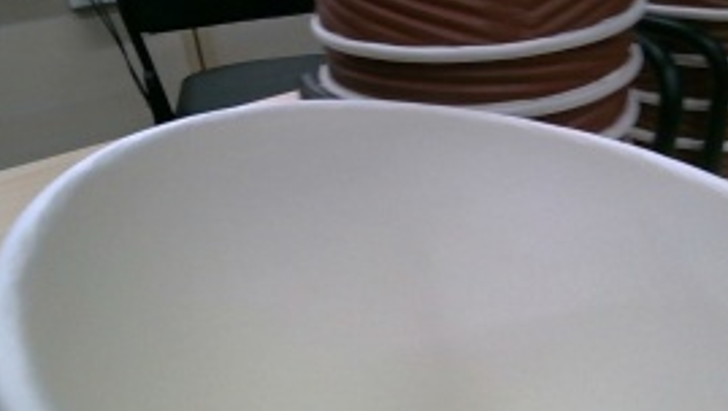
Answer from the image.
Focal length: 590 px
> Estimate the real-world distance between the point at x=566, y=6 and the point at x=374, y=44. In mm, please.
Just about 43 mm.
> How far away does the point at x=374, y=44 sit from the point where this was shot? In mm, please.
Maybe 133 mm.
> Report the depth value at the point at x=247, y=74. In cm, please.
Roughly 131.7 cm from the viewpoint.
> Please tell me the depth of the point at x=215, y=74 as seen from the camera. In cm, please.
That's 134.0 cm.
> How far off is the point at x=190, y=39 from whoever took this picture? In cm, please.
147.3 cm or so.
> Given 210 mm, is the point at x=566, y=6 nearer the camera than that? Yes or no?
yes
